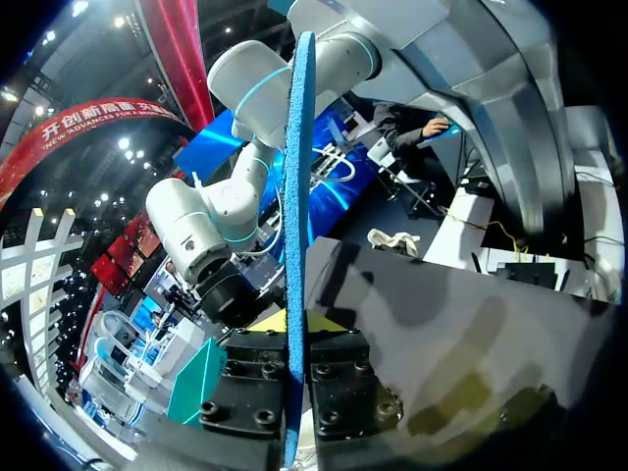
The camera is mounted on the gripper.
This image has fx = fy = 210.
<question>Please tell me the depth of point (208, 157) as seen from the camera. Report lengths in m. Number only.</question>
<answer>1.972</answer>
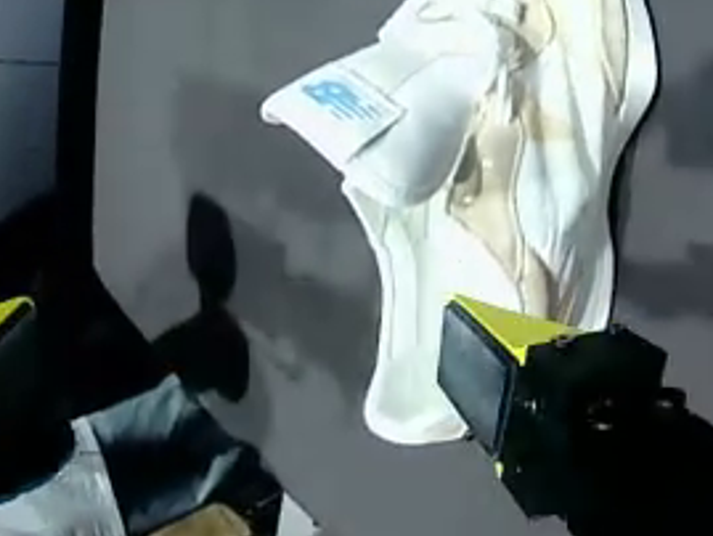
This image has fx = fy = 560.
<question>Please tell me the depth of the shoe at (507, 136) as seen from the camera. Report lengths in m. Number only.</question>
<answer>0.207</answer>
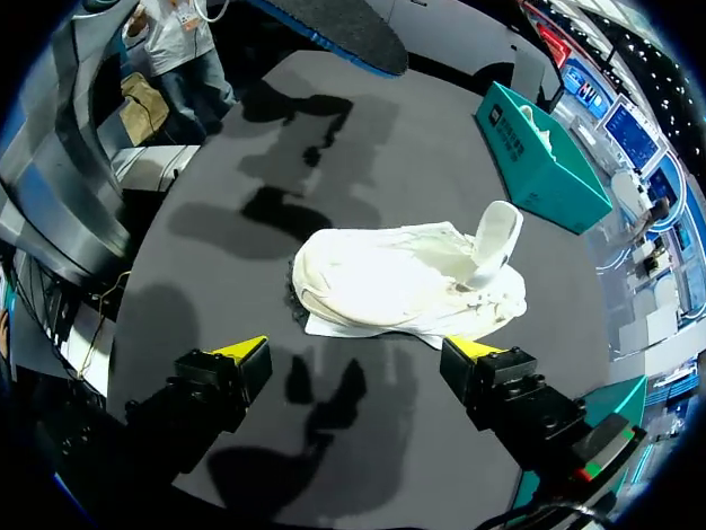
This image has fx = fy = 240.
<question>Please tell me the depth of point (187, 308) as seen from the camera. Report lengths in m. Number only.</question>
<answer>0.232</answer>
